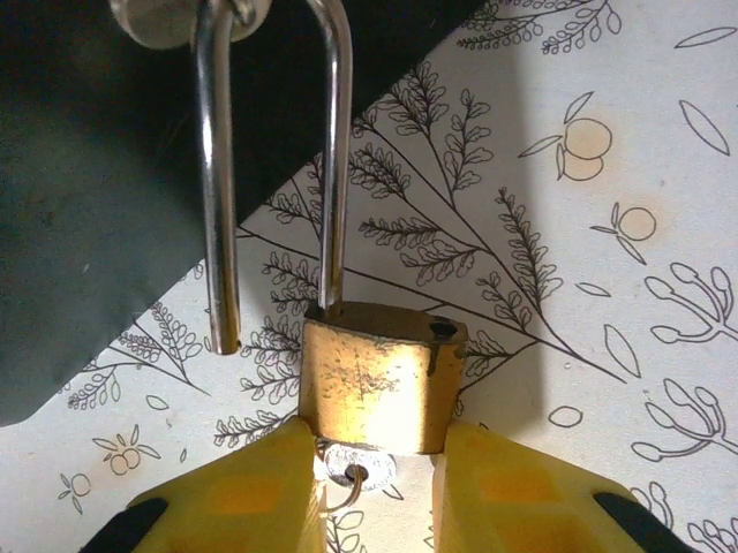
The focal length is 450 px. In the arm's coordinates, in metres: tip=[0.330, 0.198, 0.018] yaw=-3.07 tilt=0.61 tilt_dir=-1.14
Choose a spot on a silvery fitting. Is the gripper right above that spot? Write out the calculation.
Silvery fitting: at (174, 17)
Going straight down, the gripper lands at: (378, 447)
Offset right in the picture ≈ -0.015 m
Offset up in the picture ≈ 0.065 m
Picture right, in the arm's axes = (cos(yaw), sin(yaw)) = (cos(-3.07), sin(-3.07)) = (-0.997, -0.072)
Picture up, in the arm's axes = (-sin(yaw), cos(yaw)) = (0.072, -0.997)
Move = offset right × picture right + offset up × picture up = -0.015 × (-0.997, -0.072) + 0.065 × (0.072, -0.997) = (0.020, -0.064) m
Goal = tip + move = (0.330, 0.198) + (0.020, -0.064) = (0.350, 0.134) m
Length of the move = √(0.020² + (-0.064)²) = 0.067 m
Lined up (within 0.02 m)? 0.067 ≥ 0.02, so no
